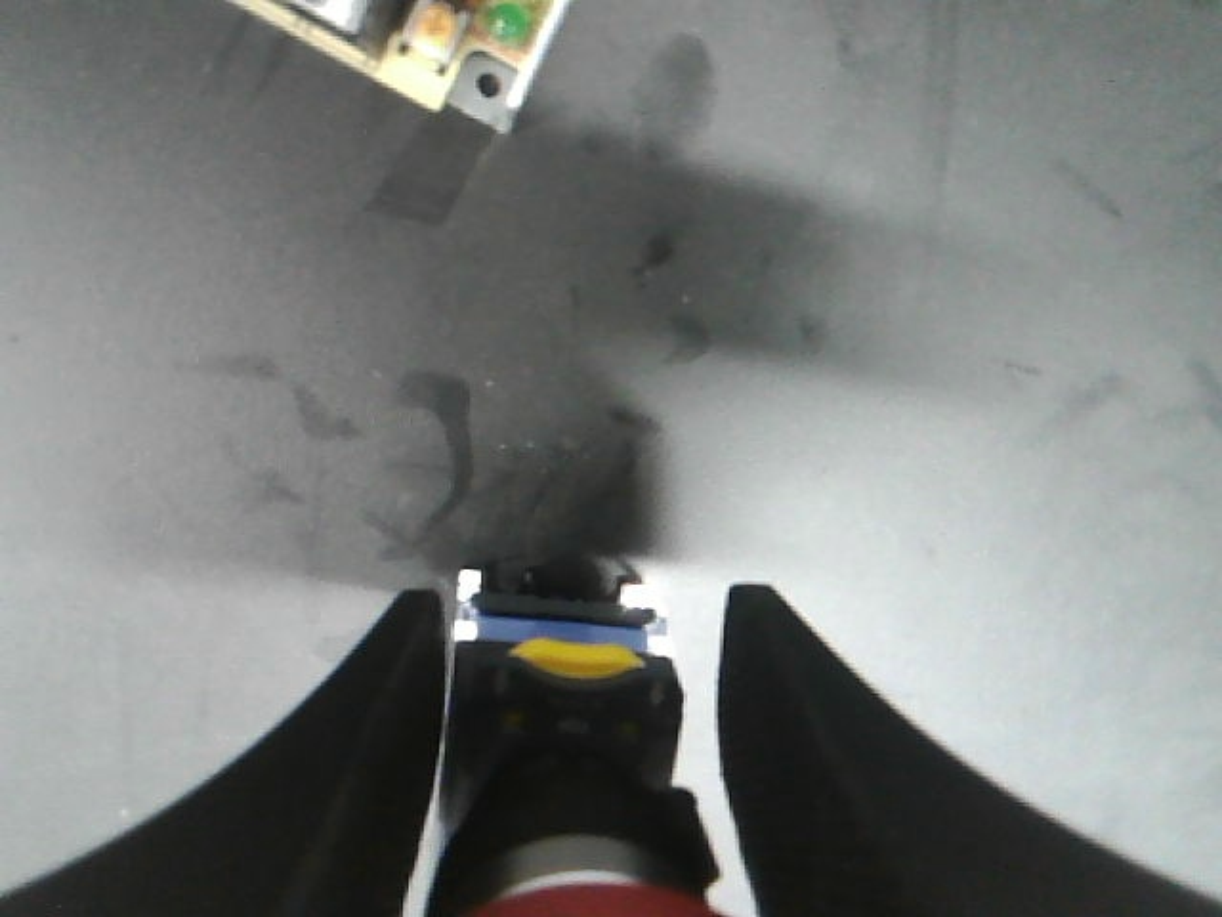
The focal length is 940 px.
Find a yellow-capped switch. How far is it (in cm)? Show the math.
Position in the image: (558, 658)
Opposite edges: (510, 654), (643, 666)
Size in pixels = sqrt((643 - 510)^2 + (666 - 654)^2) = 134 px
Physical size ≈ 1.7 cm
Distance from the camera = focal length * physical size / size in pixels = 940 * 1.7 / 134 = 11.9 cm
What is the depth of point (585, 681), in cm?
11.2
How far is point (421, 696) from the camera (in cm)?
10.3
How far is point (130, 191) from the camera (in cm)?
13.0
